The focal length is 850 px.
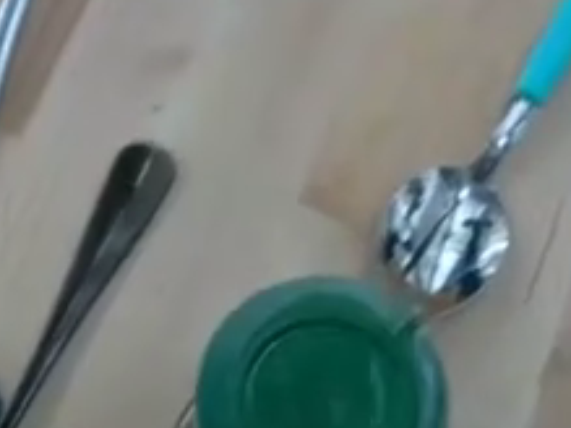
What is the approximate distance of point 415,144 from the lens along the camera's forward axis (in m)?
0.274

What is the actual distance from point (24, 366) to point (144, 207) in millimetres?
59

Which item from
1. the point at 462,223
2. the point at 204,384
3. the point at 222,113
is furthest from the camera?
the point at 222,113

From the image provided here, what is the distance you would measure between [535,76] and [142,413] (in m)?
0.160

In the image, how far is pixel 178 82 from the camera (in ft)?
0.907

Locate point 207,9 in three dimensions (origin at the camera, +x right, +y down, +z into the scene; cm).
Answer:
(-2.5, -6.6, 28.6)

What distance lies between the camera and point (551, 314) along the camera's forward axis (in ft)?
0.847

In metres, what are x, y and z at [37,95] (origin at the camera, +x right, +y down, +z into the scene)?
(-0.078, -0.036, 0.272)

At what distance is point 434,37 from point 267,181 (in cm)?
7.5

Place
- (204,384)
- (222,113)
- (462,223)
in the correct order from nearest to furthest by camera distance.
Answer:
(204,384)
(462,223)
(222,113)

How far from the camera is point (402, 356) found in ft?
0.469

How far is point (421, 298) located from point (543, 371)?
44 millimetres

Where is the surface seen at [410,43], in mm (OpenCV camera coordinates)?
(41, -55, 286)

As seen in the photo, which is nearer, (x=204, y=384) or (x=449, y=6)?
(x=204, y=384)

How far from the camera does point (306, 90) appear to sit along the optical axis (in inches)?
10.94

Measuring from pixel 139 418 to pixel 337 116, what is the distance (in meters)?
0.113

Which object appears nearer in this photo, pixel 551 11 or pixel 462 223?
pixel 462 223

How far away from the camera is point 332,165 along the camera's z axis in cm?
27.0

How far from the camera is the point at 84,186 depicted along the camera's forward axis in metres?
0.263

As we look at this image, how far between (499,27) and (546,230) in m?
0.072

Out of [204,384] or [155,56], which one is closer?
[204,384]

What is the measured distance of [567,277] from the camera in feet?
0.861

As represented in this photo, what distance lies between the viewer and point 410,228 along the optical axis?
9.93 inches
